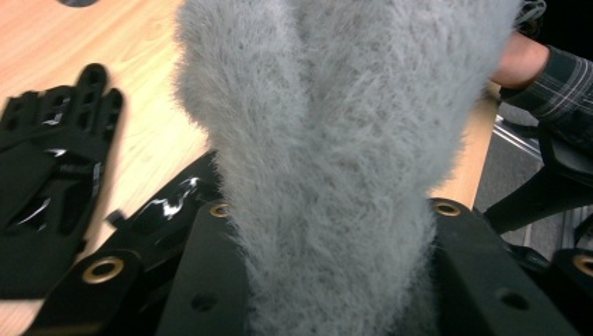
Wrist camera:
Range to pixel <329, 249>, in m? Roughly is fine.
0.06 m
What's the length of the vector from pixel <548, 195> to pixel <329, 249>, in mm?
555 mm
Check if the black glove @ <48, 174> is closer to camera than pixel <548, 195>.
Yes
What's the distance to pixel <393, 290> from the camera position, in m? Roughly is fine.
0.06 m
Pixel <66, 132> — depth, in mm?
269 mm
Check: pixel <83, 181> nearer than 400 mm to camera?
Yes
